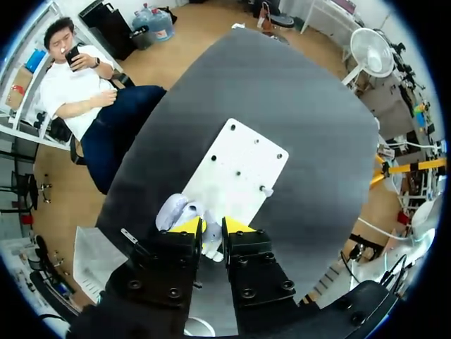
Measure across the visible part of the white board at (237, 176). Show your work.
Real size ≈ 15.3 cm
Edges: (205, 156), (265, 195)
Size in pixels = √((265 − 205)² + (195 − 156)²) = 72 px
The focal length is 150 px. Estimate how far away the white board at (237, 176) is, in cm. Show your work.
Distance = focal length × real size ÷ size in pixels = 150 × 15.3 ÷ 72 = 31.9 cm
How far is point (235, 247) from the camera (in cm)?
8.4
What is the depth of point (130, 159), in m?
0.340
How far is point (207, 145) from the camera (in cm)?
32.9
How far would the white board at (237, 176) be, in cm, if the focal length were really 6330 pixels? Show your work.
Distance = focal length × real size ÷ size in pixels = 6330 × 15.3 ÷ 72 = 1345.1 cm
